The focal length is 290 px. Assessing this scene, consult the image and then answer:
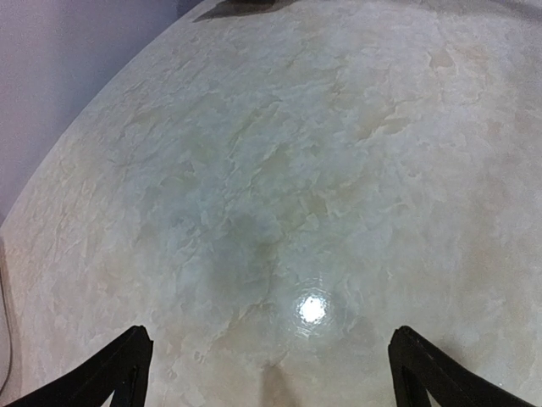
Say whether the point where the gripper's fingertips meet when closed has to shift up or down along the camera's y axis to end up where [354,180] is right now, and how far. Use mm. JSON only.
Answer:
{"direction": "up", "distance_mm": 67}

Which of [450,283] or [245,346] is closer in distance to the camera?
[450,283]

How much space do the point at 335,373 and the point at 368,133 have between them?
18.1cm

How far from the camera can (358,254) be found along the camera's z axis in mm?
182

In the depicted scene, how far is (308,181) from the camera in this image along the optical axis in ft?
0.73

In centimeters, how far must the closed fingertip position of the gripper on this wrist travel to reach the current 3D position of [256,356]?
9.4

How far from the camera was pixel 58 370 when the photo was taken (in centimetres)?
20.8

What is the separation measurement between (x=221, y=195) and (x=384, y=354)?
0.572ft

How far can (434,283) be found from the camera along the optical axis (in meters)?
0.16

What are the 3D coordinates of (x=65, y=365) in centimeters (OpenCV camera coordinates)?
(-20.7, 17.0, 20.9)

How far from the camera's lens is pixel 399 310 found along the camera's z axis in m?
0.16

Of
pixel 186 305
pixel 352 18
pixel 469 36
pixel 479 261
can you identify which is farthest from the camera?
pixel 352 18

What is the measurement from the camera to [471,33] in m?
0.24

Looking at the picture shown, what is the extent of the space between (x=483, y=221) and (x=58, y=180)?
51.4 cm

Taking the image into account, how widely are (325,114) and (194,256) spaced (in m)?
0.17

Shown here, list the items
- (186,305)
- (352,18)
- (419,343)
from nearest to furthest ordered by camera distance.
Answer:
(419,343), (186,305), (352,18)

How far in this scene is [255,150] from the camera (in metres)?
0.25

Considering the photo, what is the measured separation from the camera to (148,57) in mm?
450

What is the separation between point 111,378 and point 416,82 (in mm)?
299

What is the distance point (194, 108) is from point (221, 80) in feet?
0.16

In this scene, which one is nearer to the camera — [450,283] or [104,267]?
[450,283]

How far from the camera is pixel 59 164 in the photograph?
0.39 meters

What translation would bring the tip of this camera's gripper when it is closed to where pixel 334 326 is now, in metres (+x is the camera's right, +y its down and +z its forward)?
(0.040, 0.027, 0.073)

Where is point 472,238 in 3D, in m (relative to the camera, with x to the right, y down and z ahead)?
(0.137, 0.027, 0.159)

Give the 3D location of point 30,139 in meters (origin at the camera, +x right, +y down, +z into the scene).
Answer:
(-0.449, -0.111, 0.405)

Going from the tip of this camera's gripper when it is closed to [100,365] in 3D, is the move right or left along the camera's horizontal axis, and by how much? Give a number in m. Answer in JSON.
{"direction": "left", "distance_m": 0.048}

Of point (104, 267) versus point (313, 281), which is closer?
point (313, 281)
